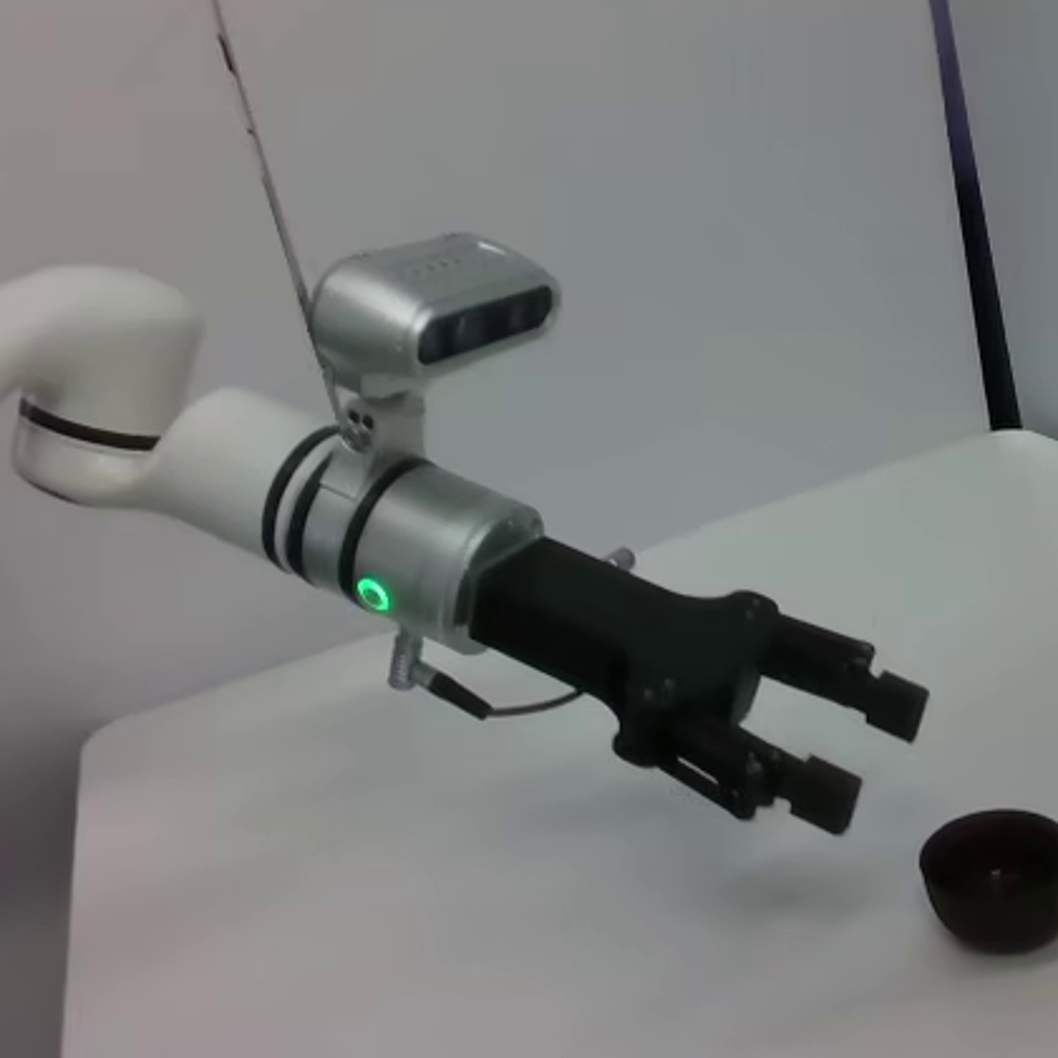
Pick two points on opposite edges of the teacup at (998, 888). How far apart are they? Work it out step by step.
Real size ≈ 4.7 cm
Edges: (998, 809), (998, 953)
Size in the image = 953 - 809 = 144 px
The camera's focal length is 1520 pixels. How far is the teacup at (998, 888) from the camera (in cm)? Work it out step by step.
Distance = focal length * real size / size in the image = 1520 * 4.7 / 144 = 49.6 cm
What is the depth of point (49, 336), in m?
0.529
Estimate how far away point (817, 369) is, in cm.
95.0
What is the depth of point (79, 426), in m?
0.545
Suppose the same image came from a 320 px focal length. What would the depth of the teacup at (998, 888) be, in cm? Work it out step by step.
Distance = focal length * real size / size in the image = 320 * 4.7 / 144 = 10.4 cm
